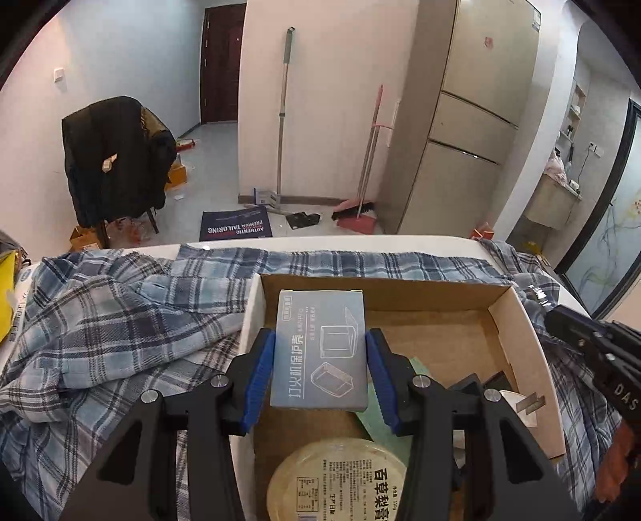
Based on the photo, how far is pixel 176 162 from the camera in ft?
5.382

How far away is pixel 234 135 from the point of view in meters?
2.814

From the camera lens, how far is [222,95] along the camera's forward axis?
2.956 meters

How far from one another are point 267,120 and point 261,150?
199 mm

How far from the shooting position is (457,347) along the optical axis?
7.43 inches

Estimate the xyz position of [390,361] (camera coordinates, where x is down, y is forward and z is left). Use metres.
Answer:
(0.037, 0.092, -0.028)

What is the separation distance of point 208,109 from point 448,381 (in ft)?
14.550

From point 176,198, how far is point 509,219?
2.485 m

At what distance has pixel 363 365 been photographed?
0.112 meters

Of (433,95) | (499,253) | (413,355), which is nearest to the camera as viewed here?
(413,355)

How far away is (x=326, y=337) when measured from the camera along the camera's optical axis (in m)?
0.121

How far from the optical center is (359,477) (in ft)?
0.267

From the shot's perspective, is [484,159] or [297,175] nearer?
[484,159]

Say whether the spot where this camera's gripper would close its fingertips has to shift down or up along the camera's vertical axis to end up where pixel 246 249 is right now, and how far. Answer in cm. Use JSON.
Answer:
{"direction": "up", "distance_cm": 5.7}

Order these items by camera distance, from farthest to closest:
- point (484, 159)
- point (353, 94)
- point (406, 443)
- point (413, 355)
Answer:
point (353, 94)
point (484, 159)
point (413, 355)
point (406, 443)

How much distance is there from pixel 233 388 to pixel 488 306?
25.1 centimetres

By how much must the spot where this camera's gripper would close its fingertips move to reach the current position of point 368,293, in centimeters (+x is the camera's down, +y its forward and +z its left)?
(-1.7, 5.6, -3.7)

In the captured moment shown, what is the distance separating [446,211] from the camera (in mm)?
1214

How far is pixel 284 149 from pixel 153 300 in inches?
56.00

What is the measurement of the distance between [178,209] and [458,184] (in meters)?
1.797

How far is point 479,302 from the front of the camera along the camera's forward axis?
0.208 metres

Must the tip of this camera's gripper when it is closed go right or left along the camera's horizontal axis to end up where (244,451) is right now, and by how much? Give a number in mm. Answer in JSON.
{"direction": "left", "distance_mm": 39}

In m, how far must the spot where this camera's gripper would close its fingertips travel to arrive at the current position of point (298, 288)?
0.053

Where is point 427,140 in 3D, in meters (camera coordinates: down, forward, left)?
(-0.597, 0.942, -0.494)

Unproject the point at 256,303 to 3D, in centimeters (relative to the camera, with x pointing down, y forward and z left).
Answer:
(2.2, 15.6, 4.2)

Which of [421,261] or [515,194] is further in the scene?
[515,194]
